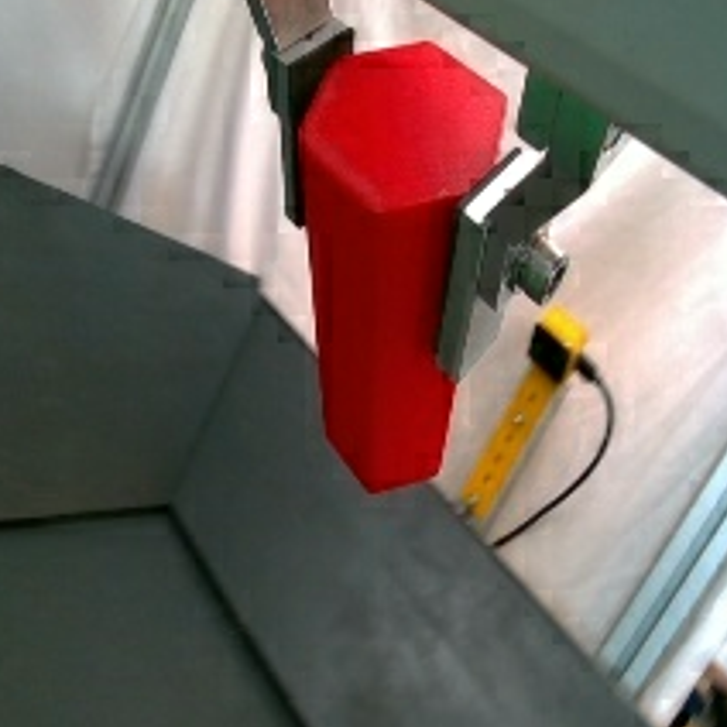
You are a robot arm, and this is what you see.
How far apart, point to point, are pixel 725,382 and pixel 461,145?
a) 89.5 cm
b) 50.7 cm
b

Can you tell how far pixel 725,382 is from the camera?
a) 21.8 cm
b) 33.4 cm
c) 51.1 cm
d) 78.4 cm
c

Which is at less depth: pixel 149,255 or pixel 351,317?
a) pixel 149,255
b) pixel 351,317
b

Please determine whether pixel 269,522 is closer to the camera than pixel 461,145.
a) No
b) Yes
a

